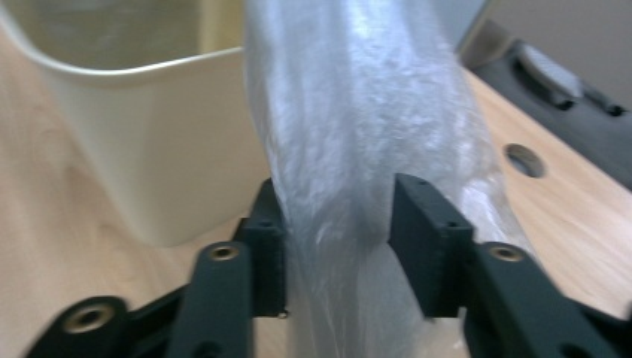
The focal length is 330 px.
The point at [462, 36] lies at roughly 140.7 cm from the camera.
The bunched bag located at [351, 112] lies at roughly 9.9 cm from the camera.
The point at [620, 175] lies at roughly 141.6 cm from the camera.
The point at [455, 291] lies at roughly 7.3 cm from the camera.
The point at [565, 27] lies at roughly 115.9 cm from the camera.
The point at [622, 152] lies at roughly 151.6 cm from the camera.
